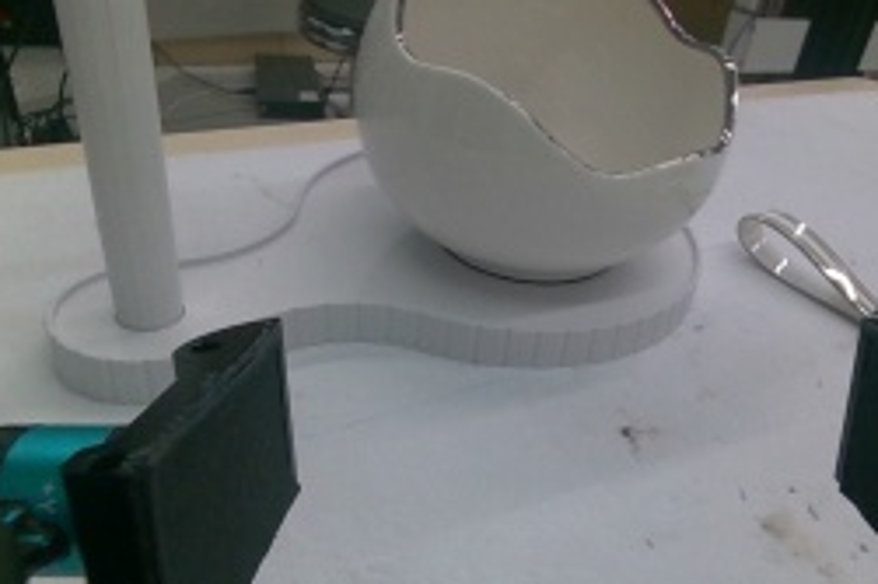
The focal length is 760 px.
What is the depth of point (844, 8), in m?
1.31
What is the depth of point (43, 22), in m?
2.28
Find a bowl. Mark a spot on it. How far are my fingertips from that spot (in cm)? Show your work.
Where the fingertips would meet: at (565, 406), depth: about 11.4 cm
Bowl: at (498, 169), depth: about 23.1 cm
Forward = object depth - fingertip depth = 23.1 - 11.4 = 11.7 cm
Right of the fingertips: about -1.0 cm
Down from the fingertips: about -6.4 cm
Straight-line distance = sqrt(forward^2 + right^2 + down^2) = sqrt(11.7^2 + (-1.0)^2 + (-6.4)^2) = 13.4 cm
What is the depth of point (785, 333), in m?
0.30
